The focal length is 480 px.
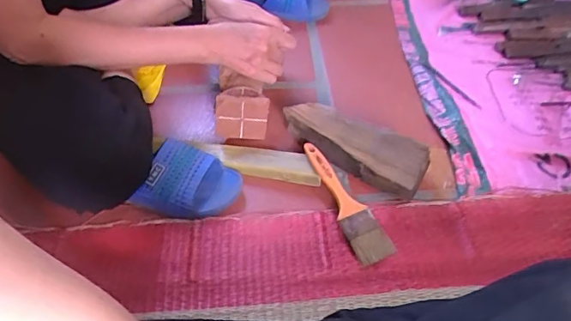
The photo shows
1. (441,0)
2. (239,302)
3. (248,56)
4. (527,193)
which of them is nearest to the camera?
(239,302)

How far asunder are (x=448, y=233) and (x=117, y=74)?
483 millimetres

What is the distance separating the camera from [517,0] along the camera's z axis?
34.91 inches

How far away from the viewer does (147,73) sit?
77.1 cm

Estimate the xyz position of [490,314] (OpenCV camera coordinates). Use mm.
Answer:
(155, 116, 364)

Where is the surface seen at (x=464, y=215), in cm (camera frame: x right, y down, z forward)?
(22.0, 6.7, 59.3)

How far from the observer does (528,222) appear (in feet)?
1.90

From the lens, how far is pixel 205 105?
766 millimetres

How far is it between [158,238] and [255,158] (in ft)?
0.55

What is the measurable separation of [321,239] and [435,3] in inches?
23.37

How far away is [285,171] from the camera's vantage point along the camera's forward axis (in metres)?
0.64

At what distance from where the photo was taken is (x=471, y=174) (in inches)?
24.69

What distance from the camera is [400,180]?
1.964ft

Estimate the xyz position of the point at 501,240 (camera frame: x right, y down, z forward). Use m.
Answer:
(0.254, 0.094, 0.565)

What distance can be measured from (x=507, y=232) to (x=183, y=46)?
0.47 metres

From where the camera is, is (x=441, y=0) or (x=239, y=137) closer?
(x=239, y=137)

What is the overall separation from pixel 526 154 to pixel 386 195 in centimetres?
20.7

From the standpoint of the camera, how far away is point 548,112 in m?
0.70

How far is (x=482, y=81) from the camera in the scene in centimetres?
76.7

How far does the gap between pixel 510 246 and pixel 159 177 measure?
16.80 inches

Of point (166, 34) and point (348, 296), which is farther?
point (166, 34)

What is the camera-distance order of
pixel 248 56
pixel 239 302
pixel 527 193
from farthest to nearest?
1. pixel 248 56
2. pixel 527 193
3. pixel 239 302
